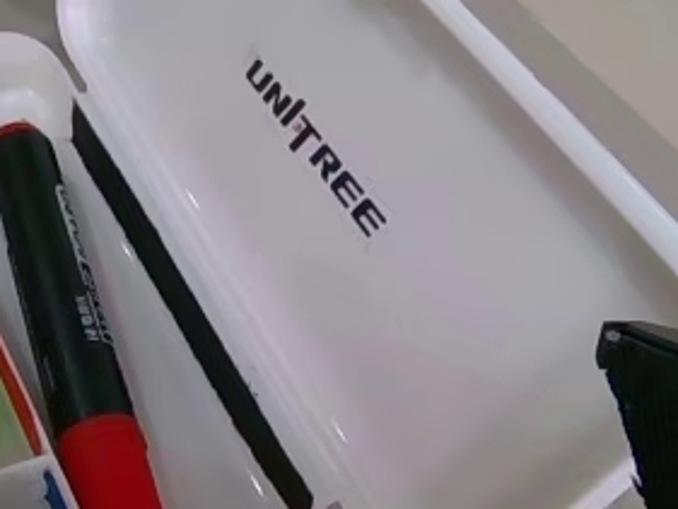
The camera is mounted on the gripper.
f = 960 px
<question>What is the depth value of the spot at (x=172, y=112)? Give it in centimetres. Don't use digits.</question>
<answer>Twenty-five centimetres</answer>
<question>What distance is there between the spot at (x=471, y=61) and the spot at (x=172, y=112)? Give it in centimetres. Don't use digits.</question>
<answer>Nine centimetres</answer>
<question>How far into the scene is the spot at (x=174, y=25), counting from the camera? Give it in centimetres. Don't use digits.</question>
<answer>Twenty-five centimetres</answer>
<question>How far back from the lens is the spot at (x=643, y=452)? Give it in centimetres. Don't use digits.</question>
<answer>Ten centimetres</answer>
